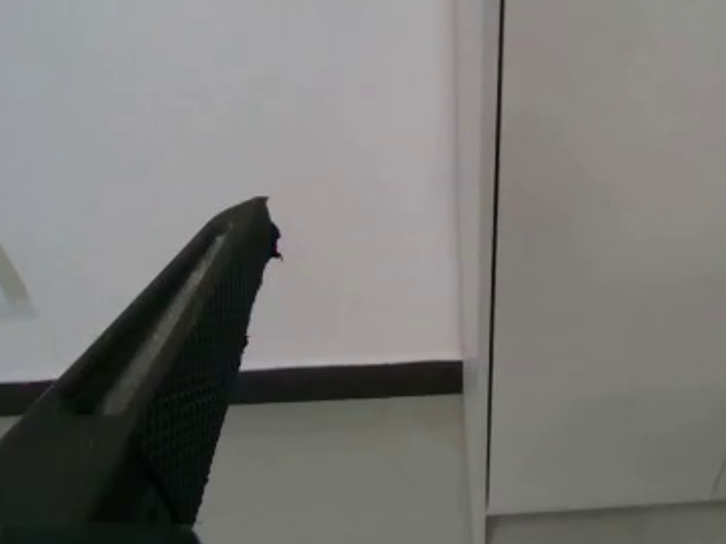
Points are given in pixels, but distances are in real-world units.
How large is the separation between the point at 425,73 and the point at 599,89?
0.970ft

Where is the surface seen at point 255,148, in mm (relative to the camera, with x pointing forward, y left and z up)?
(673, 104, 123)

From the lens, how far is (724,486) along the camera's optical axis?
24.99 inches

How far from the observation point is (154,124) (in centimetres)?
66.3

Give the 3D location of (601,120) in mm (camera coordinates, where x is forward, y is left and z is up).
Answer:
(349, -134, 85)

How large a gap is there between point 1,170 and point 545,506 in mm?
636

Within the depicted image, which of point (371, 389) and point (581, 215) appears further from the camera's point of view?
point (371, 389)

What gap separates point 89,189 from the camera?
713 millimetres

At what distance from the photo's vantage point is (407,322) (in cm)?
81.8

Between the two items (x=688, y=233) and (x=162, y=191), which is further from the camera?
(x=162, y=191)

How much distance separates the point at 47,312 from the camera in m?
0.824

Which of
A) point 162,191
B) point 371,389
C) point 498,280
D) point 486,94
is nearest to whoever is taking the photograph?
point 486,94

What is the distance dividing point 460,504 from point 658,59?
60.5 centimetres

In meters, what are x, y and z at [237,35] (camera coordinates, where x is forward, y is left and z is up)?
(0.603, 0.110, 0.213)

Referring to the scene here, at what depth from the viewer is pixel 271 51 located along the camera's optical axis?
2.002 feet

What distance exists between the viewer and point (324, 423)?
876mm

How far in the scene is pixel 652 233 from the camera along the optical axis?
0.403m

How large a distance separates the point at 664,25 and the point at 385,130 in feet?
1.188

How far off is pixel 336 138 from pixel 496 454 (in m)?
0.338

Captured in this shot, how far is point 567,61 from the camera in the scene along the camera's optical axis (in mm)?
327

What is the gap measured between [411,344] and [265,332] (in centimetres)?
18.0

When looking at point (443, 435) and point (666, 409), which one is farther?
point (443, 435)

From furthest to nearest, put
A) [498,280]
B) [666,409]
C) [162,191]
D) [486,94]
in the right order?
[162,191], [666,409], [498,280], [486,94]
